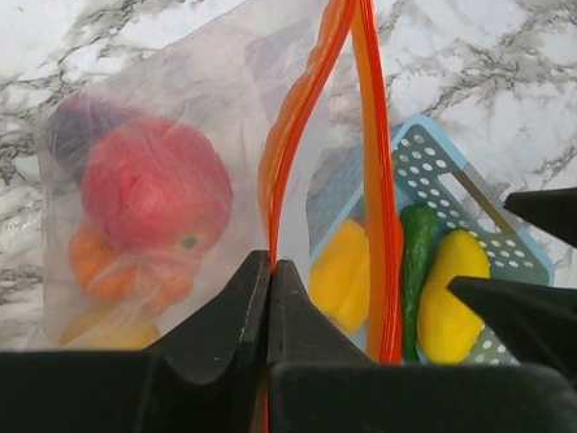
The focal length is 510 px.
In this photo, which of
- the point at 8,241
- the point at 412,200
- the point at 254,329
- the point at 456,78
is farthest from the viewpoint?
the point at 456,78

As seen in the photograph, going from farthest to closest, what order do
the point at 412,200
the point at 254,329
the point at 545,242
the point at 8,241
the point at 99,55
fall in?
1. the point at 545,242
2. the point at 412,200
3. the point at 99,55
4. the point at 8,241
5. the point at 254,329

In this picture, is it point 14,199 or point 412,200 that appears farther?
point 412,200

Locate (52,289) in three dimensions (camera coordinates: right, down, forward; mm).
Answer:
(-158, 49, 342)

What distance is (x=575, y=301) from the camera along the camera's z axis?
0.247m

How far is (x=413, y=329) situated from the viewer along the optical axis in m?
0.449

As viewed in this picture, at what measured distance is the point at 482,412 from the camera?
3.3cm

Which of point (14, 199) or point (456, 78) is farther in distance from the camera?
point (456, 78)

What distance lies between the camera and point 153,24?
0.383m

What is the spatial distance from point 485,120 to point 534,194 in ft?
0.738

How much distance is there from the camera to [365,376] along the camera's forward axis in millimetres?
34

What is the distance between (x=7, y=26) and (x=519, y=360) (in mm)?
388

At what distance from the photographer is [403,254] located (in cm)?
45.1

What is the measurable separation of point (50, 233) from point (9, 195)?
0.036m

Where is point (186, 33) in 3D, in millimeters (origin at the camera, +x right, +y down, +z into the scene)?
(-79, -143, 394)

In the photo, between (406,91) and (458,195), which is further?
(406,91)

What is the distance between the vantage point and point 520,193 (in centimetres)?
34.3

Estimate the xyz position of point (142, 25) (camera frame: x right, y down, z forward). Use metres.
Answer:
(-0.110, -0.144, 0.379)

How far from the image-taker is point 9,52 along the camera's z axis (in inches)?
13.37

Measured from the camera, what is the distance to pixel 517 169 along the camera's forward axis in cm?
55.5

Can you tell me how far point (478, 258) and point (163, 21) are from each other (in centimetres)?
33.1

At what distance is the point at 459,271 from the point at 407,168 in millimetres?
100

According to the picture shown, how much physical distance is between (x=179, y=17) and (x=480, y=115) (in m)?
0.323
